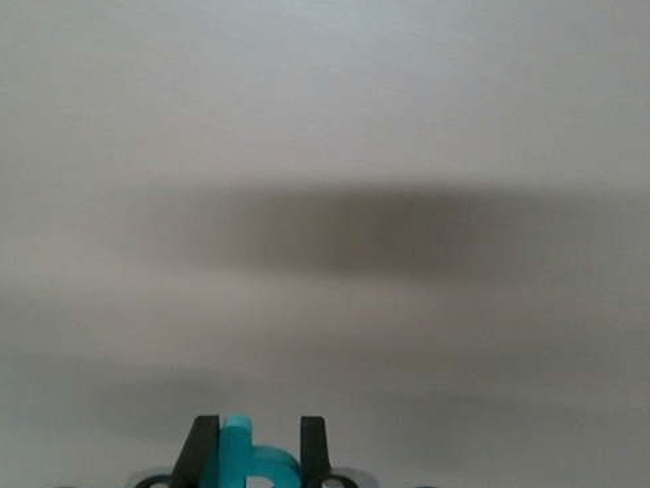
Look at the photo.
From the lens, pixel (x=254, y=310) is about 7.3 inches away.
From the lens, pixel (x=35, y=453) is about 8.2 inches away.
From the lens, pixel (x=442, y=177) is about 6.7 inches away.
From the lens, pixel (x=393, y=292) is about 7.1 inches away.
From the lens, pixel (x=360, y=84) is about 6.5 inches away.
From the lens, pixel (x=594, y=358) is about 7.2 inches away.
Pixel (x=520, y=157) appears at a camera distance of 6.6 inches.
Pixel (x=520, y=157) and pixel (x=360, y=84) sit about 2.2 inches from each other.
